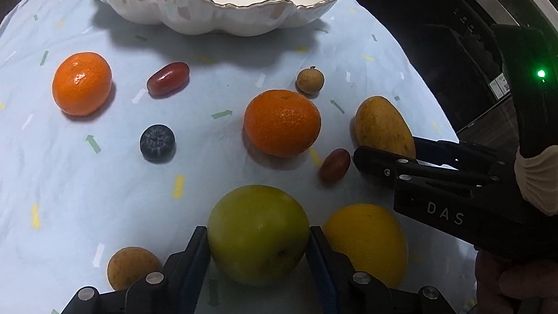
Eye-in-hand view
When carrying the blueberry past obstacles, does the arm need less clearance than with the green apple?
yes

After a horizontal flip of the picture, which one should I tell a viewer is the rightmost, the blueberry or the lemon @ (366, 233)?
the blueberry

In the picture, if the blueberry slid a little to the right, would the sideways gap between the blueberry and the lemon widen?
no

Placing ten identical items end to end, which would make the longer row: ten of the green apple or the blueberry?
the green apple

A graduated filter darkens the photo progressively toward its bottom edge. Which of the lemon or the blueberry gets darkened more?
the lemon

